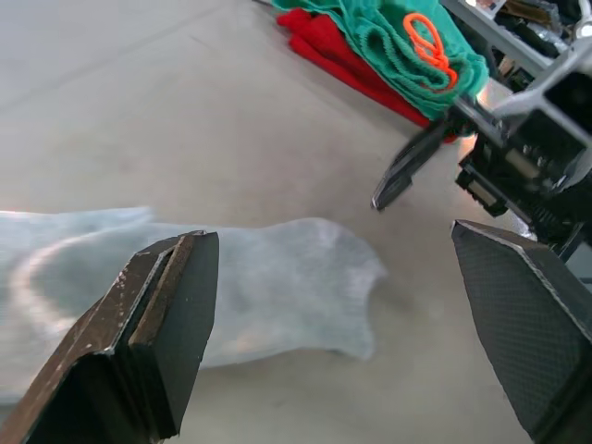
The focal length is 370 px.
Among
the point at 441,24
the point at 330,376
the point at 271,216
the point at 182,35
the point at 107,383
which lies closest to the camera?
the point at 107,383

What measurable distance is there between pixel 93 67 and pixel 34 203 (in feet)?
0.39

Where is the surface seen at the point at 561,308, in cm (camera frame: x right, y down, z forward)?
(4.5, 1.5, 6.1)

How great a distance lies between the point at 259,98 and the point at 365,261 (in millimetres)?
156

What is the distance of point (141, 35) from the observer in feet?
0.91

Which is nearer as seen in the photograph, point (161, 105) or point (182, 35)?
point (161, 105)

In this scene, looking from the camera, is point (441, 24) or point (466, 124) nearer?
point (466, 124)

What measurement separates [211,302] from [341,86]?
31.4 cm

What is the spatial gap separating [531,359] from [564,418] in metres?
0.01

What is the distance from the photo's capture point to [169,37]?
11.46 inches

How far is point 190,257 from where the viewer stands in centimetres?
7.6

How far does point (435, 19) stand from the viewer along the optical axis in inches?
15.83

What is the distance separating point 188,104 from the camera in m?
0.25

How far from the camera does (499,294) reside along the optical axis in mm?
78

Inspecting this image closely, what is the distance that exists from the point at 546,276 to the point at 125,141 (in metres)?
0.21

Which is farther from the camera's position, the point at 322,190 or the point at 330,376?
the point at 322,190

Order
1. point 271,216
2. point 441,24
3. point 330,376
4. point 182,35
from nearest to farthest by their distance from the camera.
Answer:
point 330,376 < point 271,216 < point 182,35 < point 441,24

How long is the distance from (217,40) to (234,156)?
145 millimetres

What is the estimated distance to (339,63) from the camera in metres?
0.35

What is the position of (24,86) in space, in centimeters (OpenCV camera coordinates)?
(-15.5, -7.7, 20.5)

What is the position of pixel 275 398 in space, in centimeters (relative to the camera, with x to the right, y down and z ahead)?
(-0.9, 7.5, 15.3)

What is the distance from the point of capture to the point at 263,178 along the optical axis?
9.27 inches

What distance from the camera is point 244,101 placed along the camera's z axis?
279mm
